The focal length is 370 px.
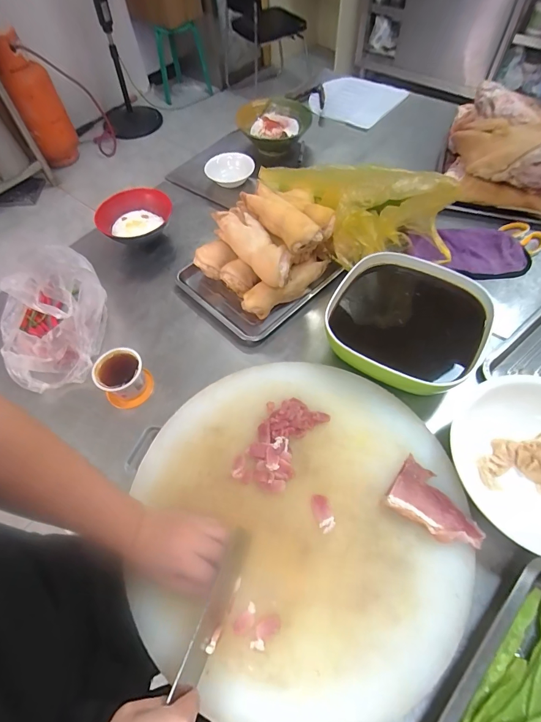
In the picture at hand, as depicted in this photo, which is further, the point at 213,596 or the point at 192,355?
the point at 192,355

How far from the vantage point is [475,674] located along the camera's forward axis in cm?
39.9

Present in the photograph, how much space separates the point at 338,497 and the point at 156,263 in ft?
2.102

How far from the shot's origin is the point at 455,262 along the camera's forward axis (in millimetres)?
765

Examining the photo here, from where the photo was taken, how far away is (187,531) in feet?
1.487

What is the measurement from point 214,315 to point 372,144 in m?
0.760

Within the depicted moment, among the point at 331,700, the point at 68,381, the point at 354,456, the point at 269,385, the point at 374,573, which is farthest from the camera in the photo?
the point at 68,381

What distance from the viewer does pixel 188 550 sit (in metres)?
0.438

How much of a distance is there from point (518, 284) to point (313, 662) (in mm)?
743

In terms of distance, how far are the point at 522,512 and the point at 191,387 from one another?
53.9cm

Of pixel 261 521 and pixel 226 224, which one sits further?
pixel 226 224

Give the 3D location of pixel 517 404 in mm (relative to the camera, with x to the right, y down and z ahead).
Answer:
(371, 65, 552)

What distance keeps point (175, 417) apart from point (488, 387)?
0.484 metres

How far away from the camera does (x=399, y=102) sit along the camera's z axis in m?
1.171

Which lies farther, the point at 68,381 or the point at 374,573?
the point at 68,381

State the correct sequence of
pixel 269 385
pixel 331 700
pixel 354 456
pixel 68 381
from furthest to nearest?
1. pixel 68 381
2. pixel 269 385
3. pixel 354 456
4. pixel 331 700

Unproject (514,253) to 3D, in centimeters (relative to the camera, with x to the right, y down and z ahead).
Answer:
(51.1, -22.5, 76.8)

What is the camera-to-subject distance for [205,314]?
74.7cm

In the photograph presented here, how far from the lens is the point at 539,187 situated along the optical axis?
2.548 feet

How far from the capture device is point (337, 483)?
0.525 m

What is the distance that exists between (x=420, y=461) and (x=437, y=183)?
16.41 inches

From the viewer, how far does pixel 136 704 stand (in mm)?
332

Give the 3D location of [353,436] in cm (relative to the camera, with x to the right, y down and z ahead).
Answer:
(12.5, 11.4, 55.4)
